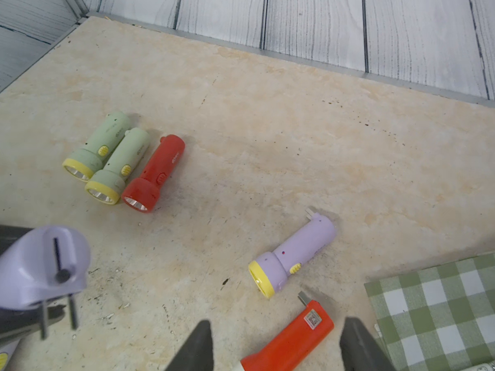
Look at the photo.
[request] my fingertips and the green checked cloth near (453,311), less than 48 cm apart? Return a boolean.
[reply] true
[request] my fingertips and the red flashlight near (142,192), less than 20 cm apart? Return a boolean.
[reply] false
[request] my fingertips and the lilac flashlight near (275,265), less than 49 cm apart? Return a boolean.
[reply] true
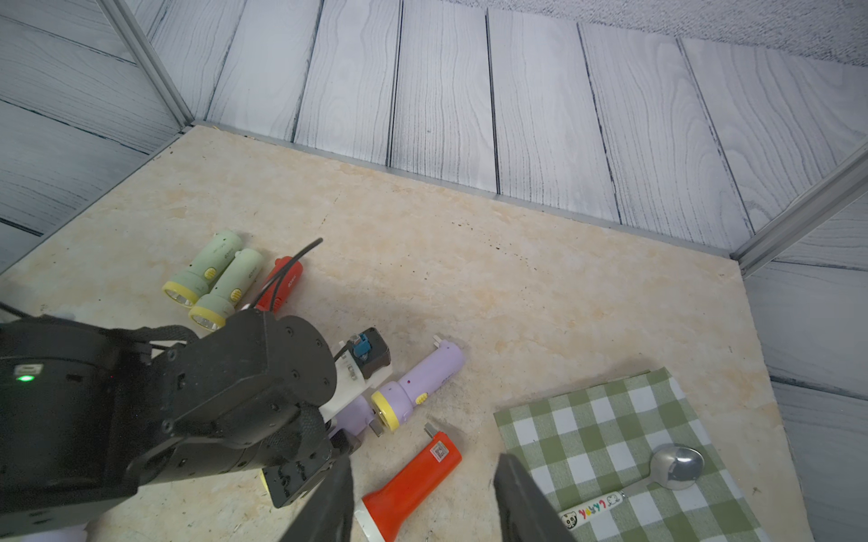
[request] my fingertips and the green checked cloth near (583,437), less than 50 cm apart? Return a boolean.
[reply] true
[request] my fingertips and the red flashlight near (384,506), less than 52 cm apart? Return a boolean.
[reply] true
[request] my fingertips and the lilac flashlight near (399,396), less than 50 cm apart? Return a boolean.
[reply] true
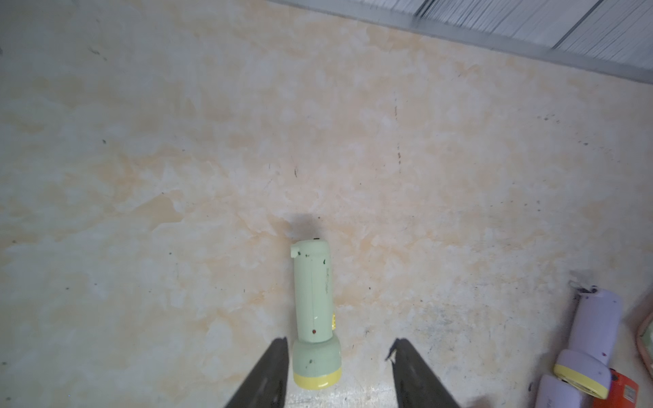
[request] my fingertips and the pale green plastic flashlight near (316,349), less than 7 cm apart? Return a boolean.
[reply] false
